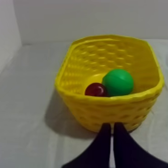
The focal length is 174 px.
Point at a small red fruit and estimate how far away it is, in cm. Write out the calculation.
Location: (96, 90)
Endpoints: (85, 88), (105, 90)
Apparent span = √((105 − 85)² + (90 − 88)²) = 20 px
True span ≈ 4.1 cm
Depth = focal length × true span ÷ apparent span = 174 × 4.1 ÷ 20 = 35.7 cm
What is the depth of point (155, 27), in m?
0.66
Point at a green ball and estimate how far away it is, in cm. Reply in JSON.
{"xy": [117, 82], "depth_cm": 36.8}
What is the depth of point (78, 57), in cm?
41.7
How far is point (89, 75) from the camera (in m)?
0.46
